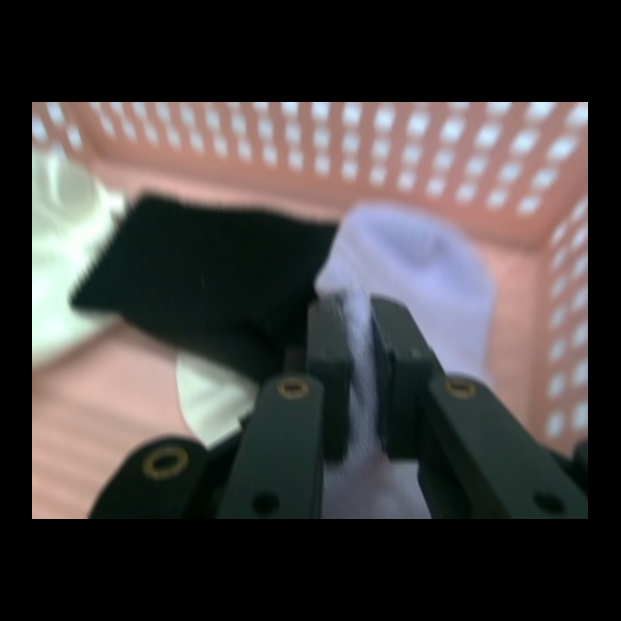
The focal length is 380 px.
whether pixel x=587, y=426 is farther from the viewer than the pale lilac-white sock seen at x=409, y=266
No.
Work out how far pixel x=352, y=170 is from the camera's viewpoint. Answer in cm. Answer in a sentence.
It's 19.4 centimetres away.
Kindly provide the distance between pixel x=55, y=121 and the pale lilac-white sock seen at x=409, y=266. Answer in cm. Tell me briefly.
Around 20.8 centimetres.
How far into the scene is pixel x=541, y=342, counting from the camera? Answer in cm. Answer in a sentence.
Pixel x=541, y=342 sits about 15.9 centimetres away.
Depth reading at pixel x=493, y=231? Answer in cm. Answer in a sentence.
Pixel x=493, y=231 sits about 19.2 centimetres away.
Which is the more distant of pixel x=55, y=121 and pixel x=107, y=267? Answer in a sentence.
That's pixel x=55, y=121.
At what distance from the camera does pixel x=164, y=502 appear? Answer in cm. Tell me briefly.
5.0 centimetres or so.
